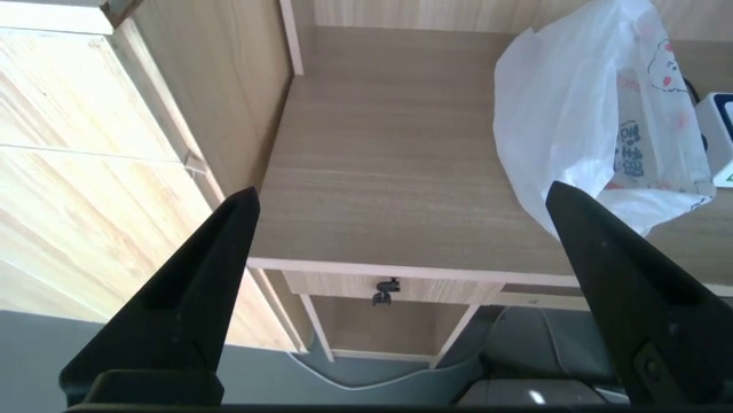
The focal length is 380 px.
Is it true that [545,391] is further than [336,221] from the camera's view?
Yes

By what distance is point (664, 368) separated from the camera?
77 mm

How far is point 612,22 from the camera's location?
0.42 metres

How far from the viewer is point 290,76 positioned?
611 mm

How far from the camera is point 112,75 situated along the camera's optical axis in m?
0.28

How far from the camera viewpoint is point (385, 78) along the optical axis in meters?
0.61

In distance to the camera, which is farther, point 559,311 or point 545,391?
point 559,311

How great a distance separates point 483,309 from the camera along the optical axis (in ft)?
3.70

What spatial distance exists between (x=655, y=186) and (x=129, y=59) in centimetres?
58.0

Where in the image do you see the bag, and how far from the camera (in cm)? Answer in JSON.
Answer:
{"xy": [596, 103], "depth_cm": 37.3}

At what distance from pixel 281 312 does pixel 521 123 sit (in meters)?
0.57

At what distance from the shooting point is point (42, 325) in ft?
3.88

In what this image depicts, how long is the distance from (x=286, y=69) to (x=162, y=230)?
12.02 inches

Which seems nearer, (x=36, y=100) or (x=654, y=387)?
(x=654, y=387)

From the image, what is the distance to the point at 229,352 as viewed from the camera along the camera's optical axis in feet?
3.51

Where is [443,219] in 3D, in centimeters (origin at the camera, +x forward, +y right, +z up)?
(45.9, 9.4, -0.8)

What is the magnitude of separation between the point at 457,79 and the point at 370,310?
0.65 metres

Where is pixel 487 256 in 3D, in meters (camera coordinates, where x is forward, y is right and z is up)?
(0.431, 0.138, -0.049)
